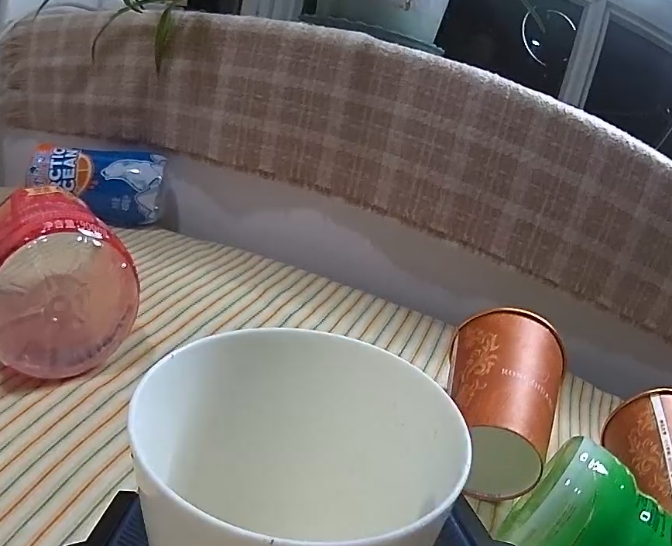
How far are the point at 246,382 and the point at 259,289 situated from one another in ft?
0.704

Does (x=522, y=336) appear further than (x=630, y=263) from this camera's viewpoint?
No

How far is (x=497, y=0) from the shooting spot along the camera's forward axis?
0.918 metres

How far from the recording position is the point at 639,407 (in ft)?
0.754

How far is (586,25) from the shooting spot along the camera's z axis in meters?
0.845

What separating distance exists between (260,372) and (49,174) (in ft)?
1.070

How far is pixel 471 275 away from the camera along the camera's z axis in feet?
1.196

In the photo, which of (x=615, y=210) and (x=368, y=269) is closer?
(x=615, y=210)

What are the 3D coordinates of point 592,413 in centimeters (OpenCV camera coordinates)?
(19.1, 9.3, 30.3)

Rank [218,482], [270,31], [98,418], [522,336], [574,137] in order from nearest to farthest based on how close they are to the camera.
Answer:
[218,482] < [98,418] < [522,336] < [574,137] < [270,31]

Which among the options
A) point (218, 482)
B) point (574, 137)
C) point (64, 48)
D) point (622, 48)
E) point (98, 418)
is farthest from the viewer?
point (622, 48)

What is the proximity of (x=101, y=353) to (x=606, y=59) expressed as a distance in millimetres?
1111

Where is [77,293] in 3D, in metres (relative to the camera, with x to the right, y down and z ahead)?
(-0.117, 0.005, 0.195)

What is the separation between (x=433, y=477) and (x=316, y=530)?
0.055 meters

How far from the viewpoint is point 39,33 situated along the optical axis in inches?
15.14

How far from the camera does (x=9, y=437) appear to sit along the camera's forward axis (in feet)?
0.545

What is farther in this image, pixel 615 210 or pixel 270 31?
pixel 270 31

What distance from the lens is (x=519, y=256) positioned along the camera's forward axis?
1.121 ft

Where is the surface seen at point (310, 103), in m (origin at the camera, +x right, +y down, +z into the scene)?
(-0.017, -0.131, 0.349)

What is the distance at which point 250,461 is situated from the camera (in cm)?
13.1

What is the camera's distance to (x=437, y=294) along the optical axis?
37.8 centimetres

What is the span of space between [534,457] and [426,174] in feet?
0.717

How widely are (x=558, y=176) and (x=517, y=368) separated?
6.66 inches
